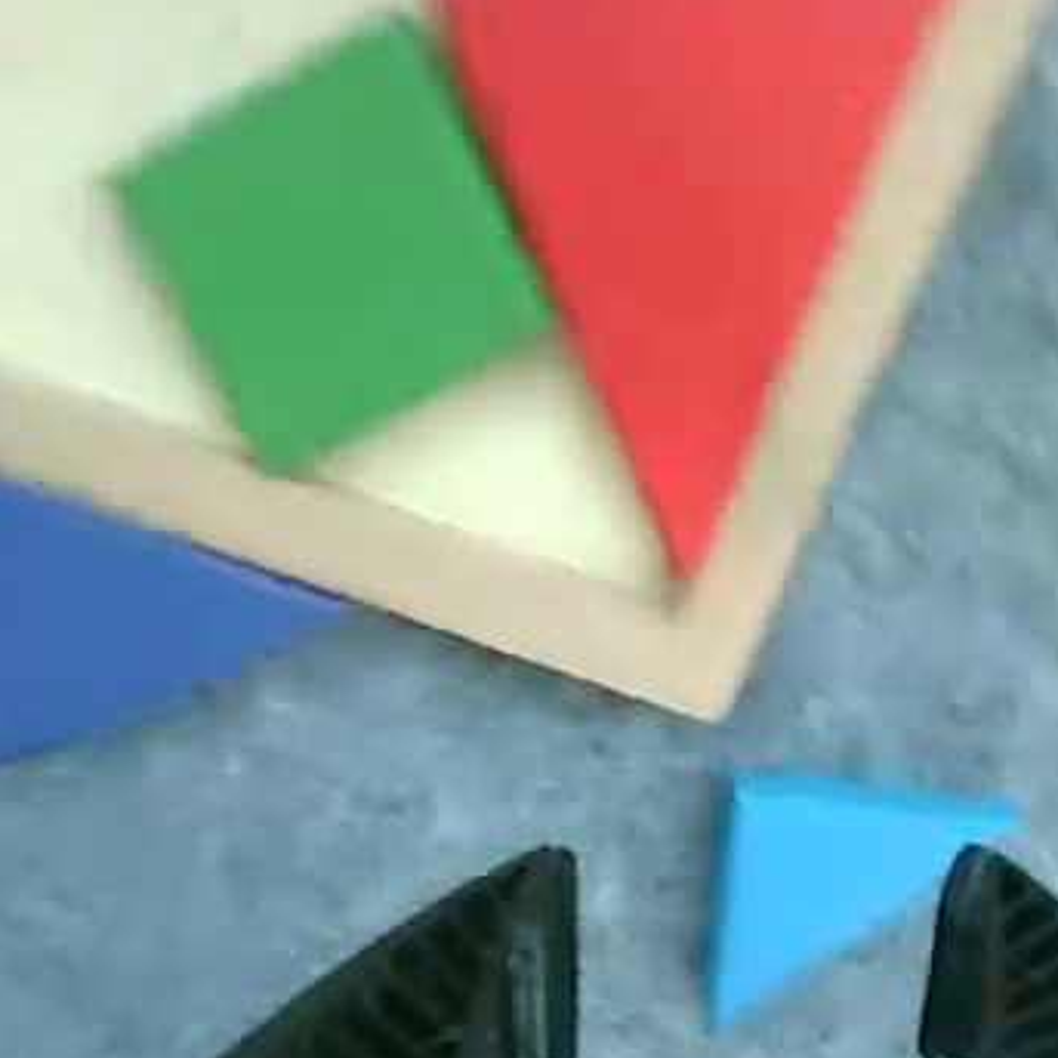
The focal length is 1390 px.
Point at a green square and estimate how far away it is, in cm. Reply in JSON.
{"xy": [334, 235], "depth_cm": 14.4}
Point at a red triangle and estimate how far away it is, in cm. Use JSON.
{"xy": [714, 140], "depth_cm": 14.2}
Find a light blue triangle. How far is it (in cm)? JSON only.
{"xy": [822, 862], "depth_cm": 16.4}
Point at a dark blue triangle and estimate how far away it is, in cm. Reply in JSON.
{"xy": [35, 584], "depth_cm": 15.7}
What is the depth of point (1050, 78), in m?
0.148
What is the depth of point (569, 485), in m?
0.160
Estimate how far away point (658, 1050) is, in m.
0.182
